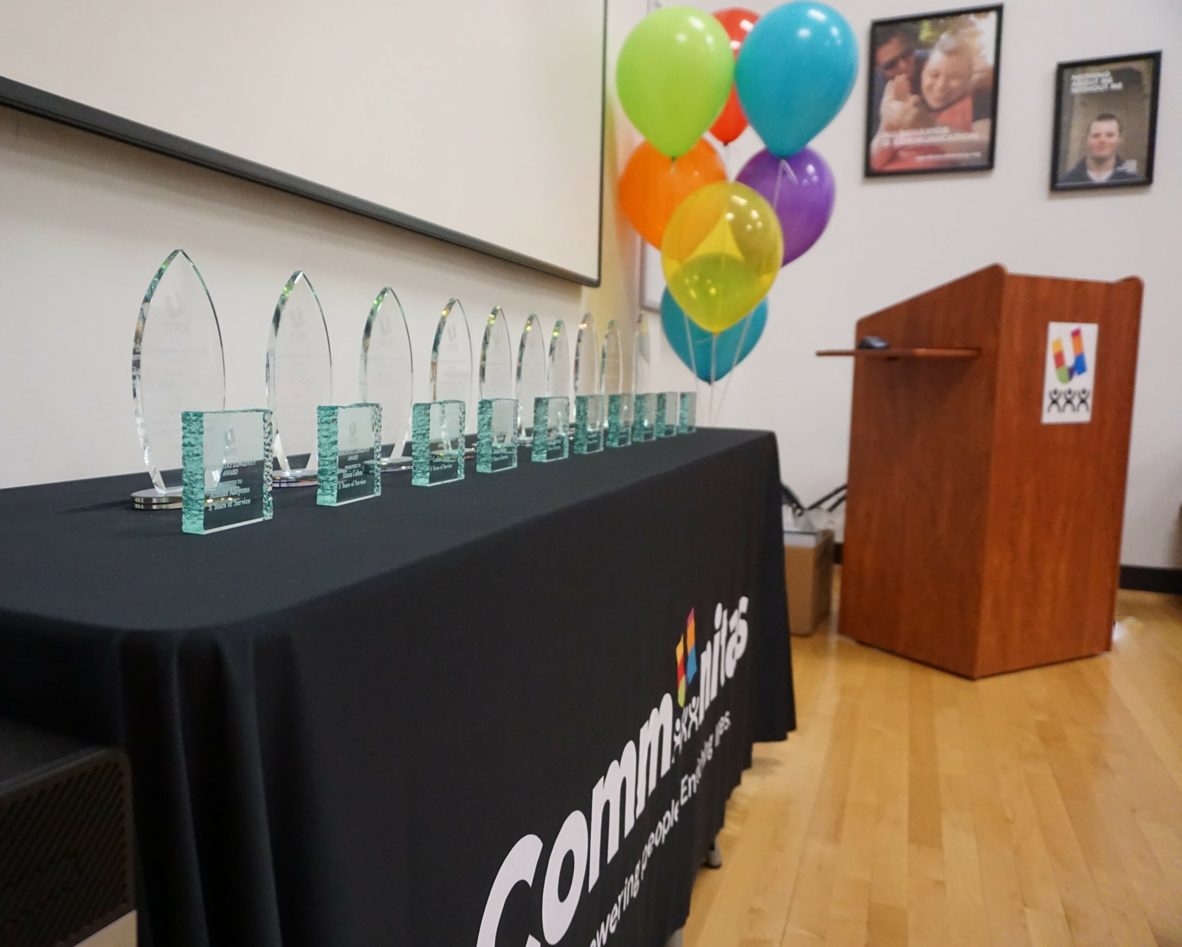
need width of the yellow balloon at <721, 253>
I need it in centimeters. 24.5 centimeters, roughly.
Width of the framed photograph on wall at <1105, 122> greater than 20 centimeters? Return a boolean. true
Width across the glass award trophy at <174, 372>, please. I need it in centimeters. Something like 10.4 centimeters.
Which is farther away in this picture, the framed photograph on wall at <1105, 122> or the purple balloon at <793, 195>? I'd go with the framed photograph on wall.
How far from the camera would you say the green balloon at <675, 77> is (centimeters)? That's 223.5 centimeters.
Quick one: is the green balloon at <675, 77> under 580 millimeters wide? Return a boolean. true
